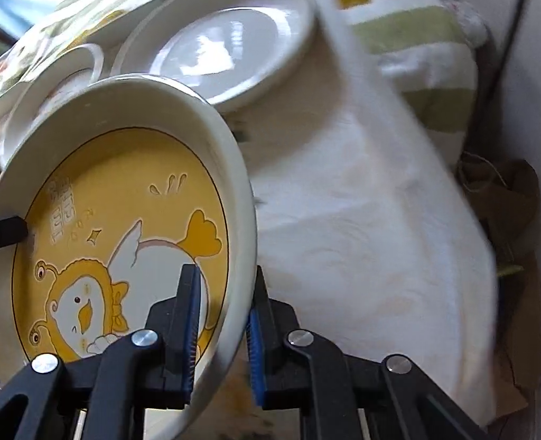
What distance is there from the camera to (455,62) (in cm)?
39.5

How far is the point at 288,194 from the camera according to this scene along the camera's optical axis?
7.66 inches

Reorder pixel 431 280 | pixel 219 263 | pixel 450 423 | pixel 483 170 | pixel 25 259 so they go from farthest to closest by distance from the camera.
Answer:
pixel 483 170, pixel 25 259, pixel 431 280, pixel 219 263, pixel 450 423

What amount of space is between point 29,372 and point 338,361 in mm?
77

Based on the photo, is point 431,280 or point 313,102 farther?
point 313,102

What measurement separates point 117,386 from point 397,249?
0.477 feet

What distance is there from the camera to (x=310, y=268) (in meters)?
0.176

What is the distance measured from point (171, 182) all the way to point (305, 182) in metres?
0.082

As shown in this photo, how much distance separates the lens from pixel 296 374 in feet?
0.246

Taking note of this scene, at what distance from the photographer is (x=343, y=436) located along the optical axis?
53mm

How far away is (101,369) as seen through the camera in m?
0.064

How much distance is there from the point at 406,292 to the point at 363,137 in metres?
0.091

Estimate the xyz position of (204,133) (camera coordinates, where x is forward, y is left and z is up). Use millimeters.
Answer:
(124, 26, 34)

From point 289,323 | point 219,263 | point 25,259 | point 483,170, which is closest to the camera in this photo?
point 289,323

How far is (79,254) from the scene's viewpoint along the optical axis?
0.523 feet

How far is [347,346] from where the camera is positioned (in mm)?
157

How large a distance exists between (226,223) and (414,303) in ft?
0.344

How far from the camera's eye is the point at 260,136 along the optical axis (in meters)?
0.214

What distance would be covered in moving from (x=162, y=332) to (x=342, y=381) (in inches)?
1.96

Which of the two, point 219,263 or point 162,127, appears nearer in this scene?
point 219,263

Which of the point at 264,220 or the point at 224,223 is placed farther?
the point at 264,220

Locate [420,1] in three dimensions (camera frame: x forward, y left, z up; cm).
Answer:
(40.0, -26.3, 34.1)

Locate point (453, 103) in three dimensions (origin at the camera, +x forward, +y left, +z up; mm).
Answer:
(428, -294, 170)
